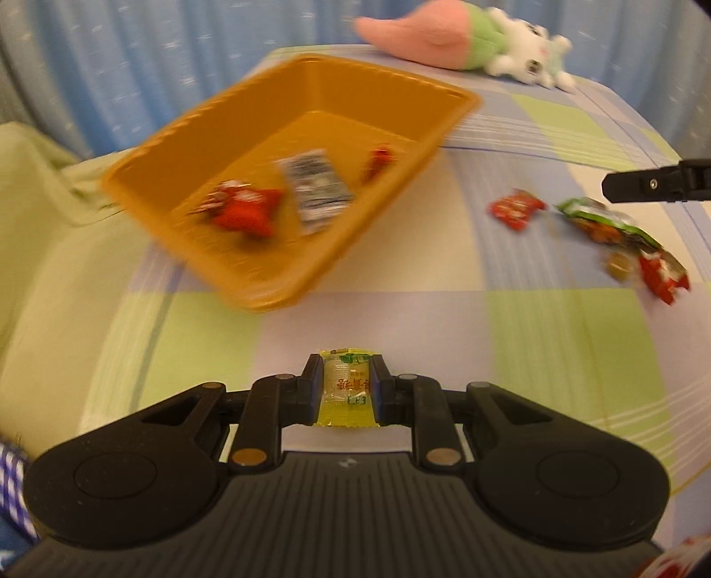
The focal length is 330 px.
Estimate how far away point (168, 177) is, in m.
0.253
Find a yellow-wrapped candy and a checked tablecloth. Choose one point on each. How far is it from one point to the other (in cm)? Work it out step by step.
Yellow-wrapped candy: pixel (345, 391), depth: about 12.9 cm
Checked tablecloth: pixel (400, 320), depth: about 20.2 cm
Offset across the image: about 3.9 cm
Depth offset = 20.2 - 12.9 = 7.3 cm
Total distance = sqrt(offset across the image^2 + depth offset^2) = sqrt(3.9^2 + 7.3^2) = 8.3 cm
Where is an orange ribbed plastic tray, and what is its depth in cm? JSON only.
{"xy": [178, 147], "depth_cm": 24.9}
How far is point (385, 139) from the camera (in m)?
0.313
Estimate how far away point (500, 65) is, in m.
0.413
